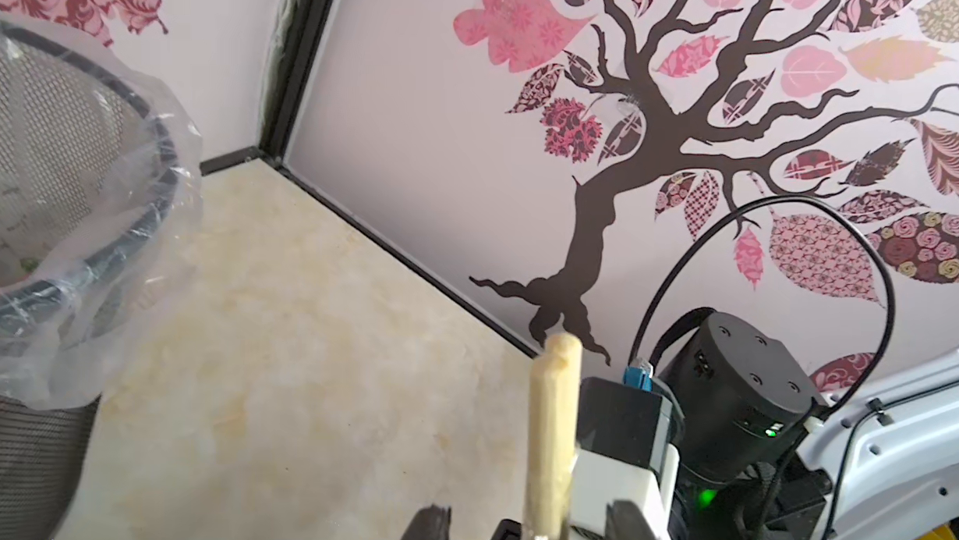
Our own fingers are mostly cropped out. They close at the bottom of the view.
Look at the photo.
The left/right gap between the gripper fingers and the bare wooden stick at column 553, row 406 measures 6 mm right.
